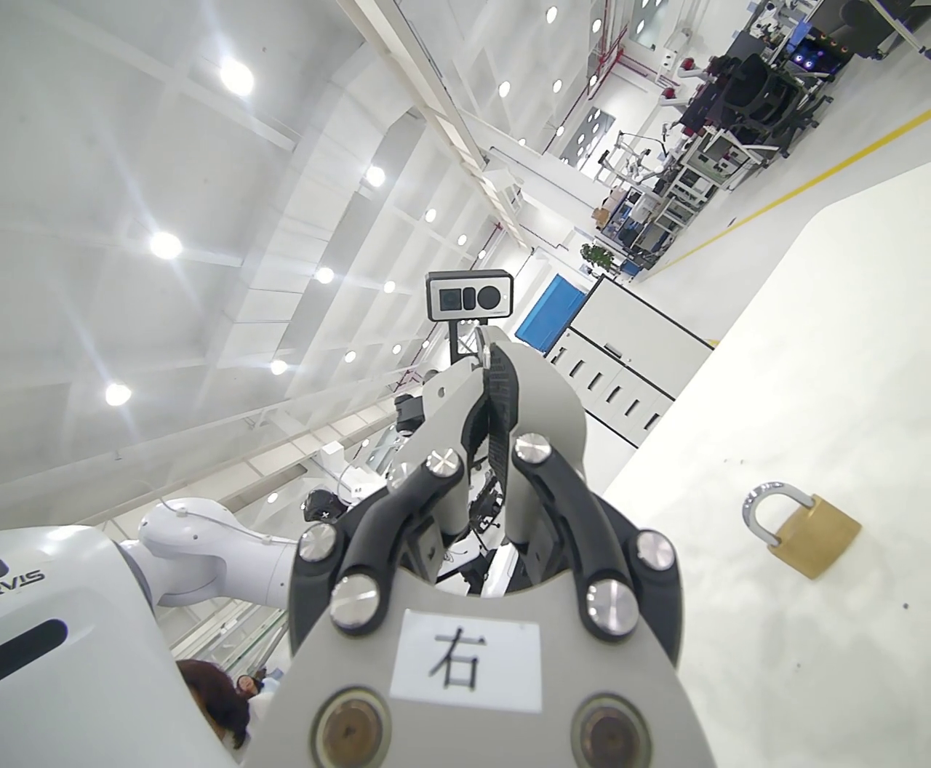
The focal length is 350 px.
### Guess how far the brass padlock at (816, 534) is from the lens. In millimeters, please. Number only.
192

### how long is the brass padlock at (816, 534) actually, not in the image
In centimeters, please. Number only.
6.5

